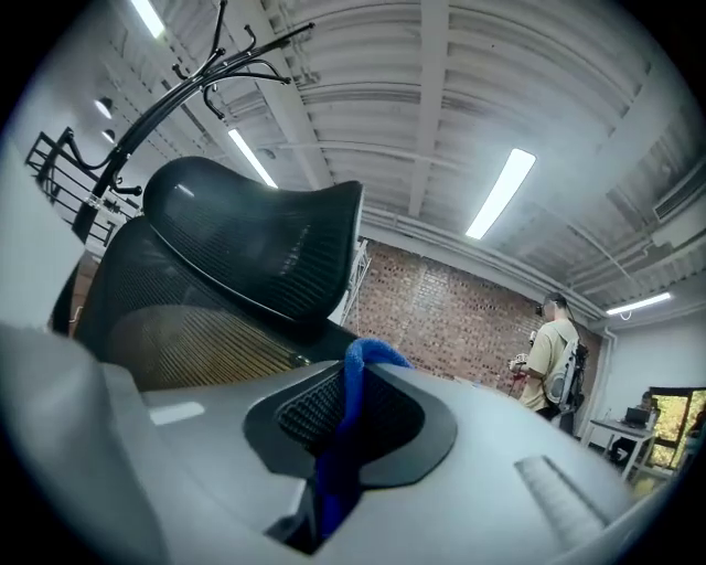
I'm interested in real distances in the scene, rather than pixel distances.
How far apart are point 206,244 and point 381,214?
8.238 feet

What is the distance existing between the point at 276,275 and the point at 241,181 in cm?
16.5

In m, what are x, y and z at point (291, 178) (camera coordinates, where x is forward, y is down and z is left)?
(2.988, -2.040, 1.303)

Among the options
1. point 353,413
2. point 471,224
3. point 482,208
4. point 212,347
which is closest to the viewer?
point 353,413

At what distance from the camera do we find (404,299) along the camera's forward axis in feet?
8.202

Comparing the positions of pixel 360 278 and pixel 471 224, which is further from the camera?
pixel 360 278

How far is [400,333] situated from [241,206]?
2515mm

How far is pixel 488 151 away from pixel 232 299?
7.321ft

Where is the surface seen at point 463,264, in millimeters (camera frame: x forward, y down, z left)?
(2449, -230, -1761)

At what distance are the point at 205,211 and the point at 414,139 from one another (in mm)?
2147

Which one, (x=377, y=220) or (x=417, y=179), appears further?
(x=377, y=220)

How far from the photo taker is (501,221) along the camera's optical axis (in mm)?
1834

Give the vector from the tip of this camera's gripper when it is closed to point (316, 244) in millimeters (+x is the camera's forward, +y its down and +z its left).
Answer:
(28, -81, 26)

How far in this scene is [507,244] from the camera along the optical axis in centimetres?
203.8

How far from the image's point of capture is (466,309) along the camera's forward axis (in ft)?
7.509

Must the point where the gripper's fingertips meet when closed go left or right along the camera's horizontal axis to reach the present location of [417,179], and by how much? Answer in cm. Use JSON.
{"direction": "right", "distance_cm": 72.5}

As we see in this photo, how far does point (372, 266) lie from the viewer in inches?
107.33

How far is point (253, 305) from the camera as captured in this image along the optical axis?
5.35 inches

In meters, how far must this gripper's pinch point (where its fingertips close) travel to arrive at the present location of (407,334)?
2.499

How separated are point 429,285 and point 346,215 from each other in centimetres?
263.8

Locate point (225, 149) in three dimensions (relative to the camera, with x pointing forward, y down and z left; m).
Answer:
(2.264, -2.507, 2.531)

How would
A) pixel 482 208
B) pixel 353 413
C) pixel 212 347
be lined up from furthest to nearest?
pixel 482 208 → pixel 212 347 → pixel 353 413

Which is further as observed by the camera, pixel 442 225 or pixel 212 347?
pixel 442 225

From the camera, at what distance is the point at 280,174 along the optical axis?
2988 mm

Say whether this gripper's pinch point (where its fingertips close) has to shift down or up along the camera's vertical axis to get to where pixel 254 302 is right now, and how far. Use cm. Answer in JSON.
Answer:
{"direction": "up", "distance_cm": 3.1}

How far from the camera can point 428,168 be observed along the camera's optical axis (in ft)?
4.998

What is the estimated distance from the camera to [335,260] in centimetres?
12.5
